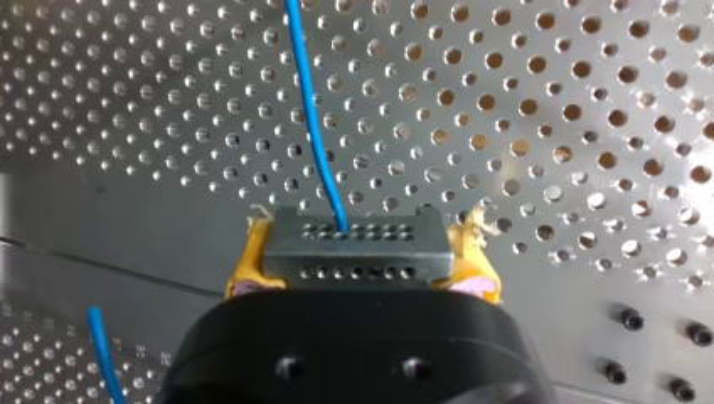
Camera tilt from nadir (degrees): 20 degrees
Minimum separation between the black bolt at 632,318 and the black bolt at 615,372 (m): 0.020 meters
